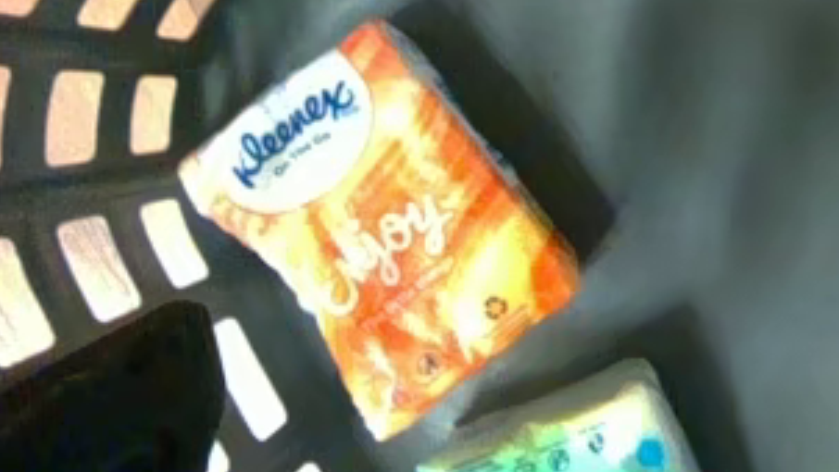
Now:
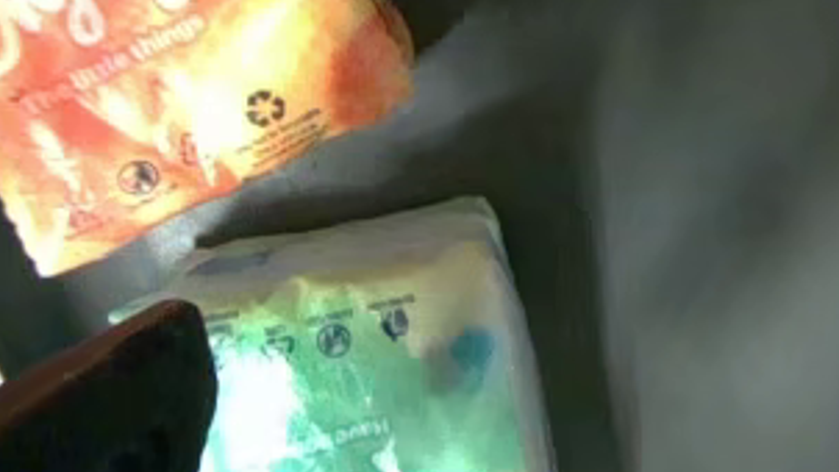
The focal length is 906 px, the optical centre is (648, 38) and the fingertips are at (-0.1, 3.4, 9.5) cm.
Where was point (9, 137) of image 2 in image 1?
[355, 349]
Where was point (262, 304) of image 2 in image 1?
[510, 443]
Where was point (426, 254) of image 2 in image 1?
[608, 393]
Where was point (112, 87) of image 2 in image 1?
[408, 309]
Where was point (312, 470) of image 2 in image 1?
out of view
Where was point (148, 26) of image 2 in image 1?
[423, 268]
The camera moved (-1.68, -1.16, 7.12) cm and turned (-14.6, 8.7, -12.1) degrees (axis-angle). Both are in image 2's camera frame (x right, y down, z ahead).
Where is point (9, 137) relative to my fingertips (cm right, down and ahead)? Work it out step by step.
Match in image 1: (355, 349)
Lens distortion: small
With the camera's turn undone = (355, 349) rotated by (14.6, -8.7, 12.1) degrees = (175, 37)
Parallax in x = 175 - 9 = 166 px
Pixels from centre = 175 - 648 = -473 px
Depth = (focal length * move right - pixels from centre * move ahead) / parallax = (906 * (-1.68) - (-473) * 7.12) / 166 = (-1522.08 - (-3367.76)) / 166 = 1845.68 / 166 = 11.1 cm
Right of the camera = (x - centre x) * depth / focal length = (9 - 648) * 11.1 / 906 = -7.8 cm
Down from the camera = (y - centre y) * depth / focal length = (137 - 38) * 11.1 / 906 = 1.2 cm
Offset = (right, down, depth) - fingertips = (-7.8, 1.2, 11.1) - (-0.1, 3.4, 9.5) = (-7.7, -2.2, 1.6) cm
Is that point where the fingertips would close? no
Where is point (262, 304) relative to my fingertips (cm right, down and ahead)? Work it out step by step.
Match in image 1: (510, 443)
Lens distortion: small
With the camera's turn undone = (510, 443) rotated by (14.6, -8.7, 12.1) degrees = (324, 151)
Parallax in y = 151 - 304 = -153 px
Pixels from centre = 151 - 38 = 113 px
Depth = (focal length * move down - pixels from centre * move ahead) / parallax = (906 * (-1.16) - 113 * 7.12) / (-153) = (-1050.96 - 804.56) / (-153) = -1855.52 / (-153) = 12.1 cm
Right of the camera = (x - centre x) * depth / focal length = (262 - 648) * 12.1 / 906 = -5.2 cm
Down from the camera = (y - centre y) * depth / focal length = (304 - 38) * 12.1 / 906 = 3.6 cm
Offset = (right, down, depth) - fingertips = (-5.2, 3.6, 12.1) - (-0.1, 3.4, 9.5) = (-5.1, 0.2, 2.6) cm
Is that point where the fingertips would close? no
